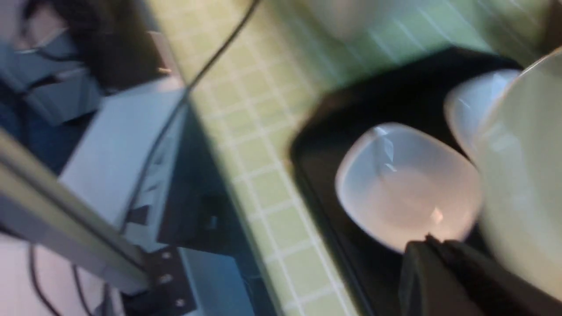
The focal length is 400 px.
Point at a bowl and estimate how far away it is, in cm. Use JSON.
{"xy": [408, 185], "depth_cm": 40.8}
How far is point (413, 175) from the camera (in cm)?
41.1
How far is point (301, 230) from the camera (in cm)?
40.3
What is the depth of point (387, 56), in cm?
50.4
